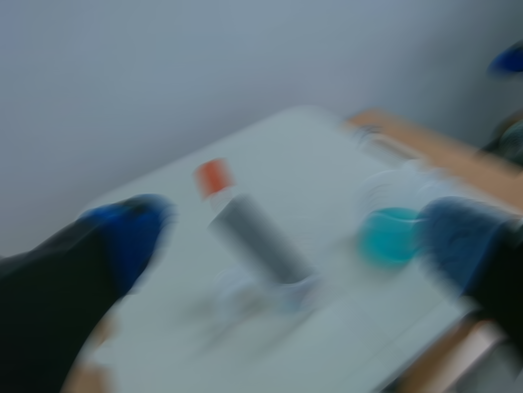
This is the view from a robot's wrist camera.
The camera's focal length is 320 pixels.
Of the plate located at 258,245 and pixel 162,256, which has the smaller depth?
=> plate located at 258,245
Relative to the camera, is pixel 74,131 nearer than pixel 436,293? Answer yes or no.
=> No.
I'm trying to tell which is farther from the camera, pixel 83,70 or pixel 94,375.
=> pixel 83,70
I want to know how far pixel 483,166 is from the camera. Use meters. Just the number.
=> 0.798
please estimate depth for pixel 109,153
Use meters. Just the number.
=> 0.746
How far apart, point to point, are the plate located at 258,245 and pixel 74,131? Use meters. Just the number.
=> 0.545
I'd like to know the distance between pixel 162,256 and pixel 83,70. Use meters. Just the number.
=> 0.431
